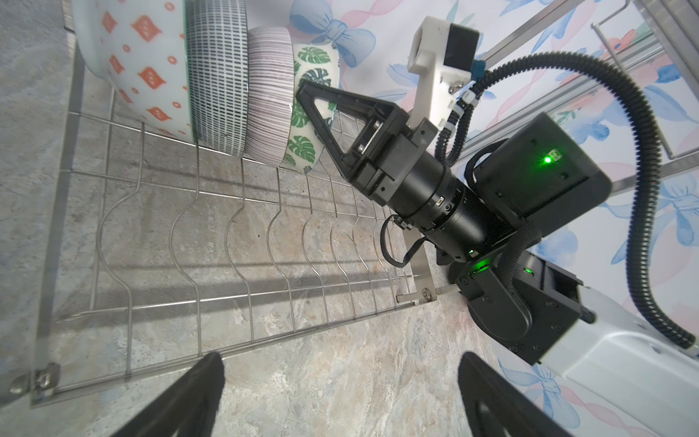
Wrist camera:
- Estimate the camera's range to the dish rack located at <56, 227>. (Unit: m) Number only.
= 0.172
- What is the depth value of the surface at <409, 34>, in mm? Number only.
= 406
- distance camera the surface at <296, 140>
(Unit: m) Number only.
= 0.218
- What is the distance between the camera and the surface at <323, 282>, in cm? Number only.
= 31.1
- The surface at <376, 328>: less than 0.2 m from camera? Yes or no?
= No.
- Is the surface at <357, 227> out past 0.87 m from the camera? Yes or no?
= No.
